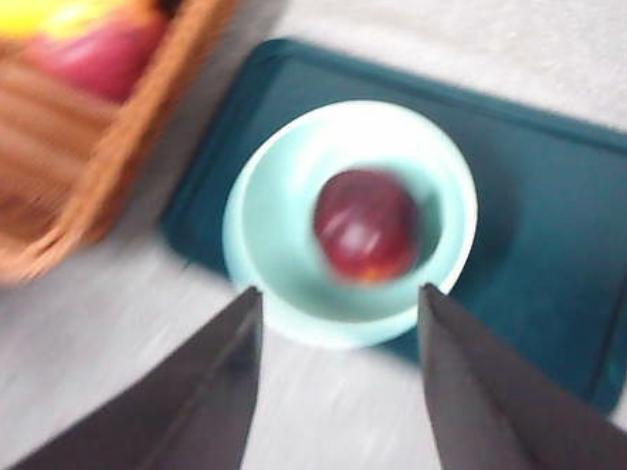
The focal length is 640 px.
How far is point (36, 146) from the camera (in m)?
0.424
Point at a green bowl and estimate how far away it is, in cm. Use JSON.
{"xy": [284, 298], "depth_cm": 31.3}
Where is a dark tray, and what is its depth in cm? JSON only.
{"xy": [583, 226], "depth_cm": 33.8}
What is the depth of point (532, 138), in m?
0.363
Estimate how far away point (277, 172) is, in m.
0.345
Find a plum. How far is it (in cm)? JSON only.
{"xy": [365, 226], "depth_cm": 30.5}
